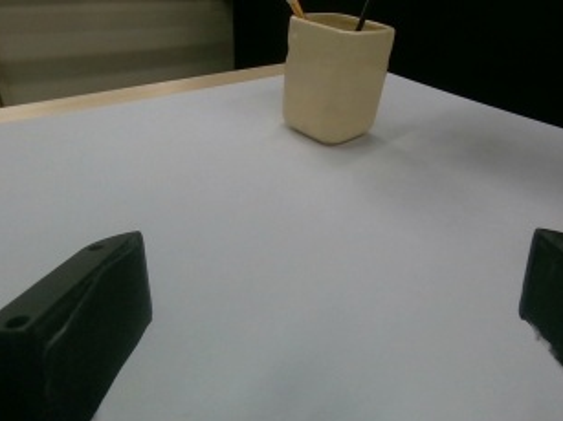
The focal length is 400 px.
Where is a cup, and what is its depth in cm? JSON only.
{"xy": [334, 79], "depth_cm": 36.5}
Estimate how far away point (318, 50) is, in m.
0.360
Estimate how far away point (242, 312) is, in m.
0.220
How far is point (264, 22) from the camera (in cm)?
127.6
